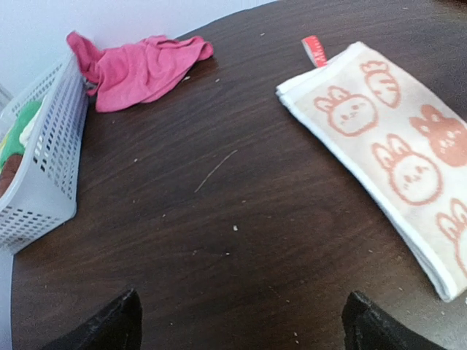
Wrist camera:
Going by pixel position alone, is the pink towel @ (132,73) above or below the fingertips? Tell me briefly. The pink towel @ (132,73) appears above the fingertips in the picture.
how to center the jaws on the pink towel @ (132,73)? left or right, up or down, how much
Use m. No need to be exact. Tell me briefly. 0.18 meters left and 0.11 meters up, roughly.
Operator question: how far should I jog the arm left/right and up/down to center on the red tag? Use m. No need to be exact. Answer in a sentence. Adjust 0.08 meters right and 0.13 meters up.
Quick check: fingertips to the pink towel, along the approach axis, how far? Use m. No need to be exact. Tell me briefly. Still 0.32 meters.
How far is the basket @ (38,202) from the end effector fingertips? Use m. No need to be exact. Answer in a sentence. The gap is 0.24 meters.
